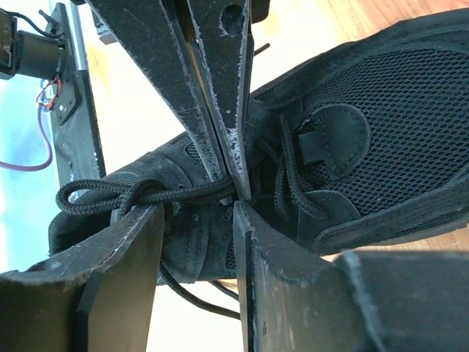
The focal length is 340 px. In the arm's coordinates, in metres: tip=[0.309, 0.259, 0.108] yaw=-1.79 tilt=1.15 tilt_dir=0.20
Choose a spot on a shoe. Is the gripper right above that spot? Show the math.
Shoe: at (396, 127)
Where the gripper would land: (197, 204)
Gap right in the image ≈ 0.076 m
Gap up in the image ≈ 0.027 m
Image right, in the arm's axes = (cos(yaw), sin(yaw)) = (cos(-1.79), sin(-1.79)) = (-0.217, -0.976)
Image up, in the arm's axes = (-sin(yaw), cos(yaw)) = (0.976, -0.217)
Move = gap right × image right + gap up × image up = 0.076 × (-0.217, -0.976) + 0.027 × (0.976, -0.217) = (0.010, -0.080) m
Goal = tip + move = (0.309, 0.259) + (0.010, -0.080) = (0.319, 0.179) m
Distance to move = √(0.010² + (-0.080)²) = 0.081 m
Lined up (within 0.02 m)? 0.081 ≥ 0.02, so no
